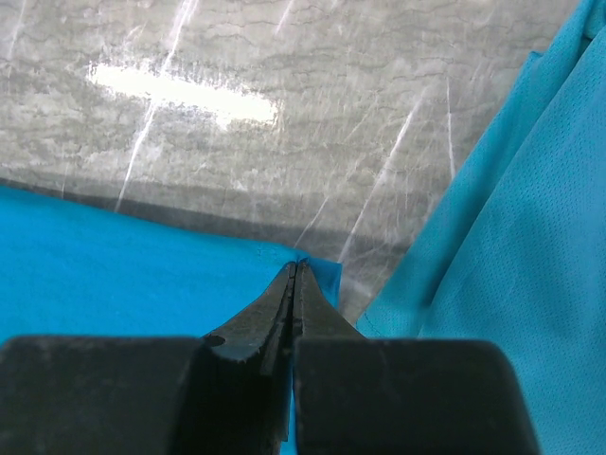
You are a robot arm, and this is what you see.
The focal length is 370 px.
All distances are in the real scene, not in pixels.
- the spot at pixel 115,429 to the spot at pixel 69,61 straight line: 21 cm
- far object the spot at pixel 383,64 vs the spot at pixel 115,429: The spot at pixel 383,64
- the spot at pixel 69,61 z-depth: 18 cm
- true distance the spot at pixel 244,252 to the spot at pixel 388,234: 7 cm
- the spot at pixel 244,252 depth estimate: 18 cm
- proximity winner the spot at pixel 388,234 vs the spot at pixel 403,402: The spot at pixel 403,402
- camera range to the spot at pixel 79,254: 19 cm
